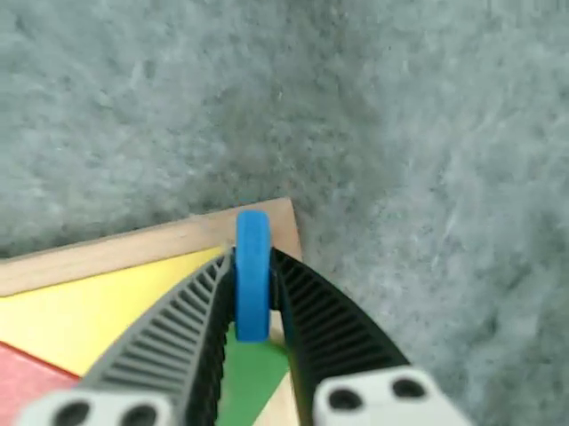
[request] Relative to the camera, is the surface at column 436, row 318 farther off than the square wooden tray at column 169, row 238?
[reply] Yes.
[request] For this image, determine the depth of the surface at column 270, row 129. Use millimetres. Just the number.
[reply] 138
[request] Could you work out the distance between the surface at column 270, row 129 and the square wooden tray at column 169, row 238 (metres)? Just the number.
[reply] 0.050
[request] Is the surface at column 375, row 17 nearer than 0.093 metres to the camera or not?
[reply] No.
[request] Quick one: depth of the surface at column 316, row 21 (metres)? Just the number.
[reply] 0.136
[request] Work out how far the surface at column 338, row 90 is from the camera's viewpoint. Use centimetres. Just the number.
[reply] 14.0
